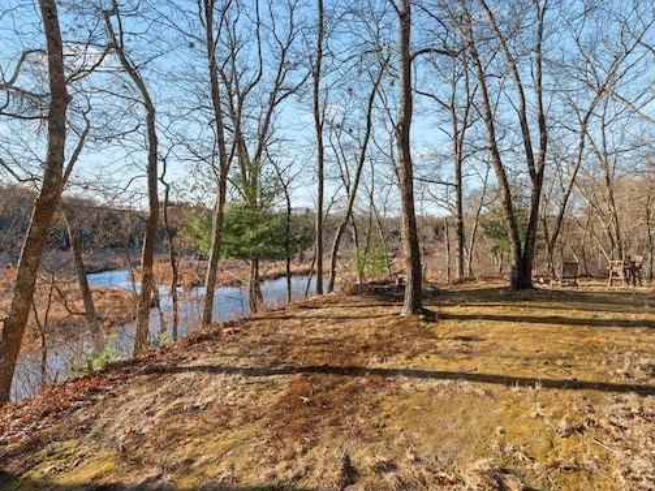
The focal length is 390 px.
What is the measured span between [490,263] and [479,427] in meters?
34.8

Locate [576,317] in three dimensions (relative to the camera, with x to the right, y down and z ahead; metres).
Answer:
(4.06, 1.16, 6.11)

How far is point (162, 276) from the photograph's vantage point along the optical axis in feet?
62.3

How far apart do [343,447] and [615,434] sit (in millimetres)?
2038

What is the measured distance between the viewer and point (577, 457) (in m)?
2.61

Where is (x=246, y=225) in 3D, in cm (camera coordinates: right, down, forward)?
(-233, -59, 1161)

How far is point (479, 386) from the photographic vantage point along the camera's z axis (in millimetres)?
3797

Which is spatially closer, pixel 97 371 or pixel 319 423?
pixel 319 423

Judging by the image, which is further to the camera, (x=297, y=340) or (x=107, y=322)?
(x=107, y=322)

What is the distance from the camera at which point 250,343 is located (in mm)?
5734

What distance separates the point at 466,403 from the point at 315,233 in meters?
11.2

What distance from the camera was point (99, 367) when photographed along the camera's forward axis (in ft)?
17.6

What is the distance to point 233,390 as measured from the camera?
420 cm

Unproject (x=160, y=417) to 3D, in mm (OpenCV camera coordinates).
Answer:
(-1512, 1569, 3728)

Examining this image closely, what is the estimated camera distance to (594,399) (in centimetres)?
334

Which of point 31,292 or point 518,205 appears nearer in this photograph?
point 31,292

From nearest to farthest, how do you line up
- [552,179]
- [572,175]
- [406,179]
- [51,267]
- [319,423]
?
1. [319,423]
2. [406,179]
3. [51,267]
4. [572,175]
5. [552,179]

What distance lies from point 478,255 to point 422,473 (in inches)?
1373

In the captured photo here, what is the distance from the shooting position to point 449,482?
2.51 metres

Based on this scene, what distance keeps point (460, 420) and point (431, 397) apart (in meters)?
0.45

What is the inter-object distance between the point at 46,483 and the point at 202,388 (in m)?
1.49

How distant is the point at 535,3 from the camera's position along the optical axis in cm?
902

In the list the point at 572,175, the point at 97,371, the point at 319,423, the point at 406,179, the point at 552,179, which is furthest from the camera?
the point at 552,179
